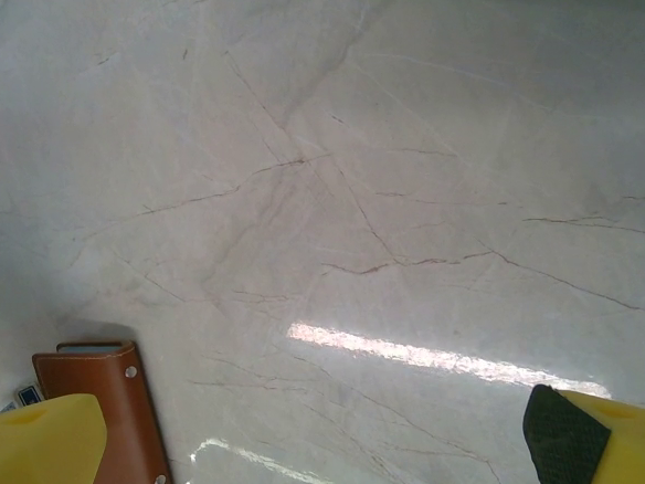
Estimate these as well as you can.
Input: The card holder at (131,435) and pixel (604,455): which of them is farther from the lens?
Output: card holder at (131,435)
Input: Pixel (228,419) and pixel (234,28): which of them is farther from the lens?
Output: pixel (228,419)
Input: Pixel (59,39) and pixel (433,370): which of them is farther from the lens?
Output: pixel (59,39)
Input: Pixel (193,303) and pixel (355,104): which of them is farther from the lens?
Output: pixel (193,303)
